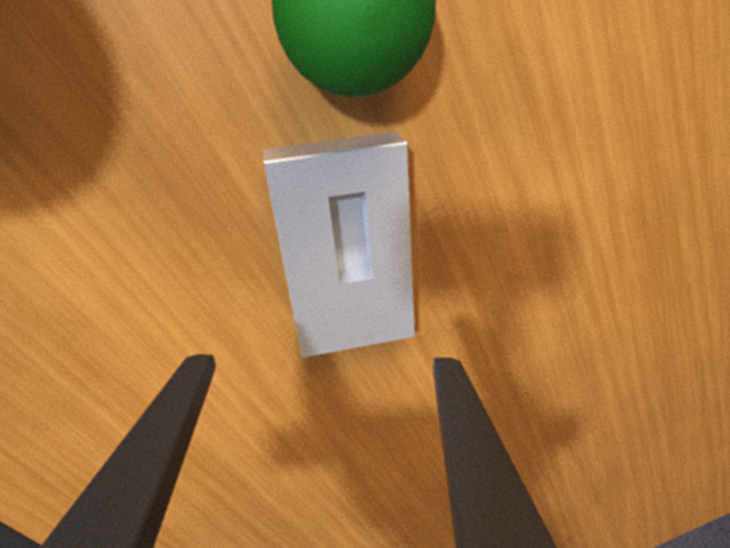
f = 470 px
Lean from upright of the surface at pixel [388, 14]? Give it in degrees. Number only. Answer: 80
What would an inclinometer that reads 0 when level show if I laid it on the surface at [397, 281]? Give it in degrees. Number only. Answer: 0
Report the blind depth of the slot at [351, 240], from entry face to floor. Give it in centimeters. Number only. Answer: 1
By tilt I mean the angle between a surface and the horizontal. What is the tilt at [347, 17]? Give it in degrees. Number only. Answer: 12
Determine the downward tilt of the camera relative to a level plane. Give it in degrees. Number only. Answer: 59
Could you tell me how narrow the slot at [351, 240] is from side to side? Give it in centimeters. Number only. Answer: 1
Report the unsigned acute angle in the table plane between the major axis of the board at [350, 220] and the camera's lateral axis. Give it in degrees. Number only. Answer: 85
